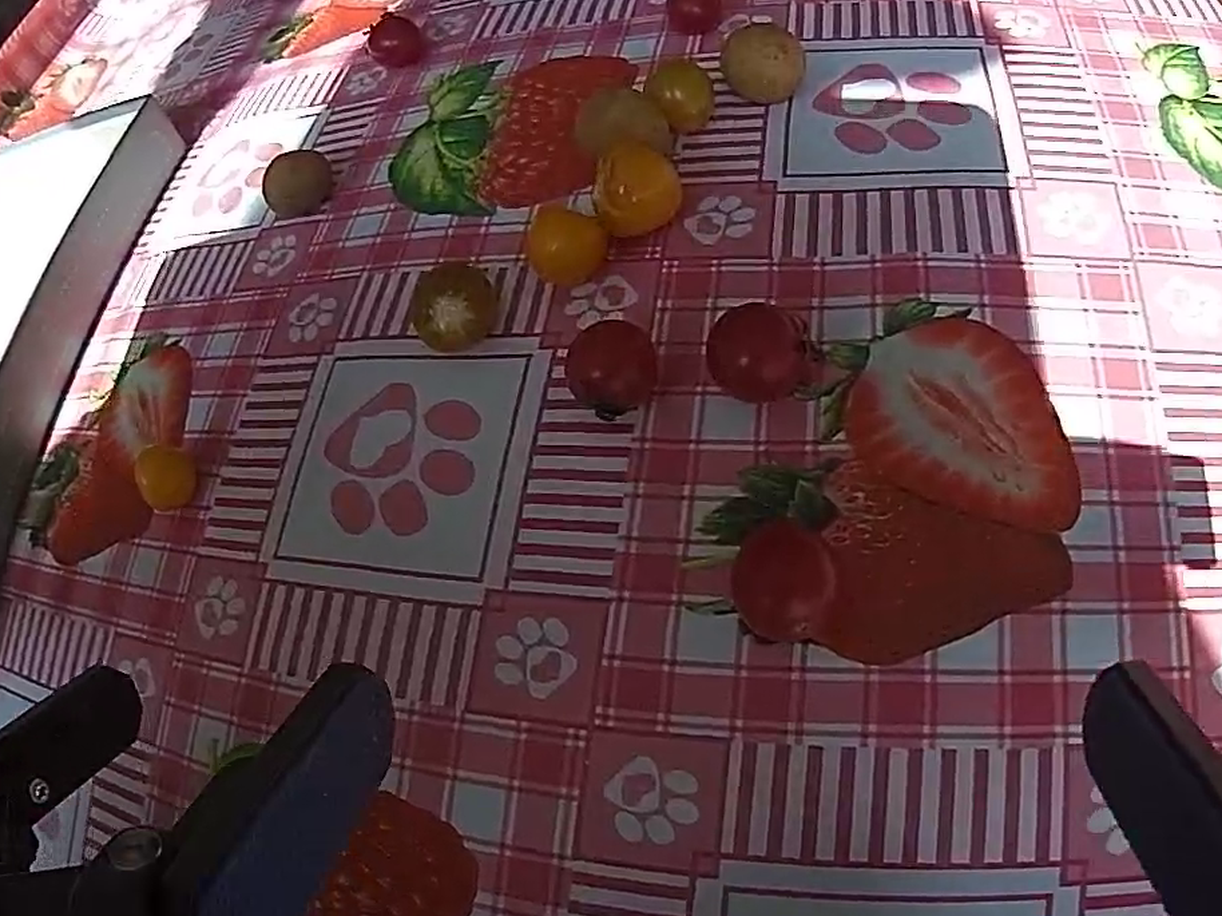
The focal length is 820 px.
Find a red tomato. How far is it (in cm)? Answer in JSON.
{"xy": [758, 348], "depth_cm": 18.0}
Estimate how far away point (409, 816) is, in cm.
15.6
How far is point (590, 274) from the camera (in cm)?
21.1
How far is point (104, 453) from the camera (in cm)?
22.0
